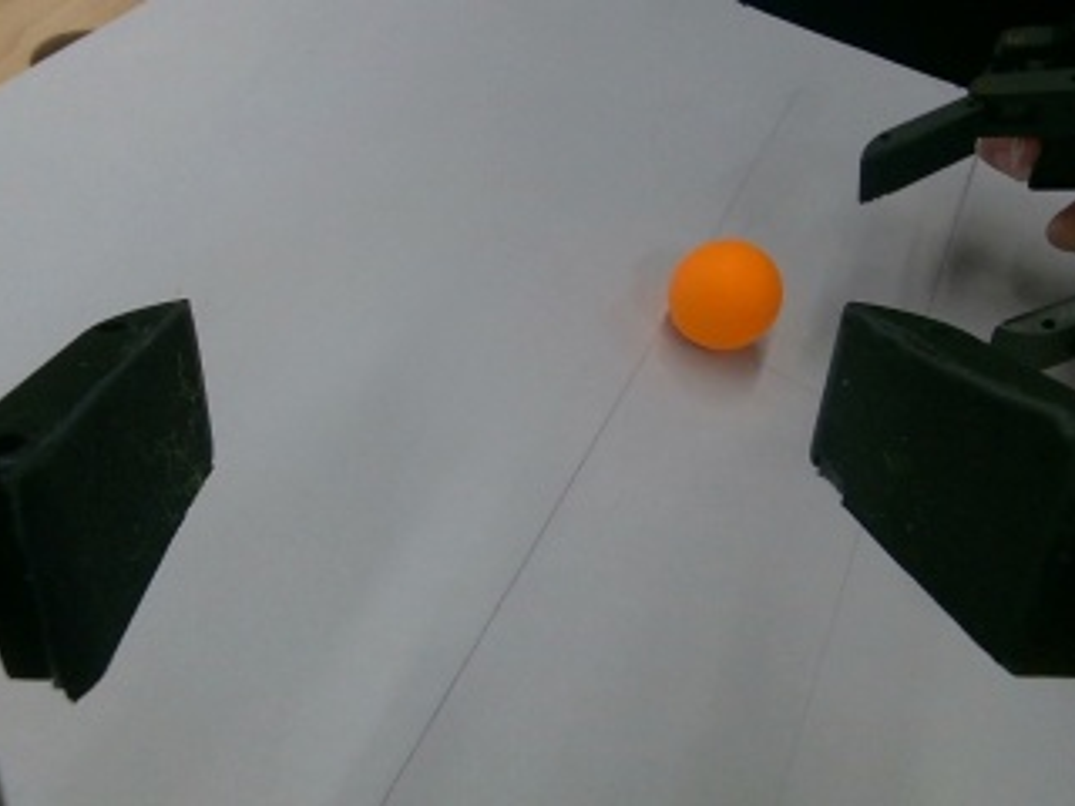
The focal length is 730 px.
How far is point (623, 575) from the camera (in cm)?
22.9
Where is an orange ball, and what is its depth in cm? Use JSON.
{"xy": [727, 287], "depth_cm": 25.4}
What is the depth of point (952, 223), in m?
0.34
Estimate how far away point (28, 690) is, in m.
0.19
